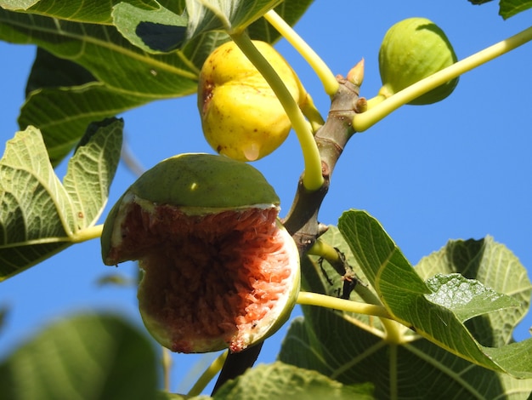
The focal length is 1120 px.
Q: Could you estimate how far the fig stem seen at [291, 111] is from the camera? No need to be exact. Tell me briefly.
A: Maybe 33 centimetres.
